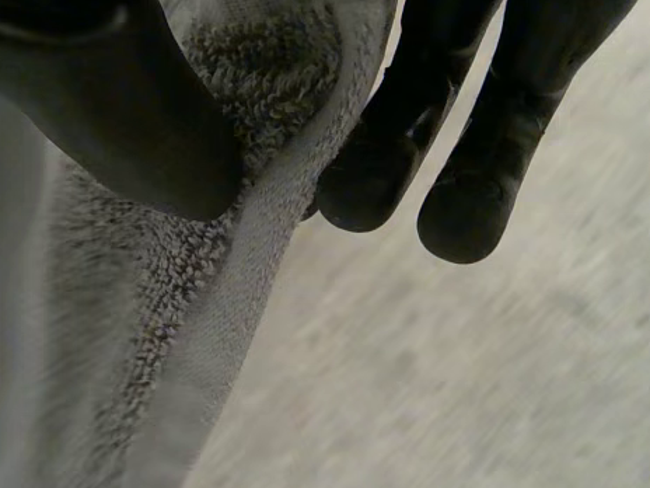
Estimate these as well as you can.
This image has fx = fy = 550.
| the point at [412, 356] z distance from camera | 613 mm. |
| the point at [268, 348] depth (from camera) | 630 mm. |
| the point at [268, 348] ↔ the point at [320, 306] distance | 77 mm. |
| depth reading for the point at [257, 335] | 638 mm. |
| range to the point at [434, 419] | 590 mm. |
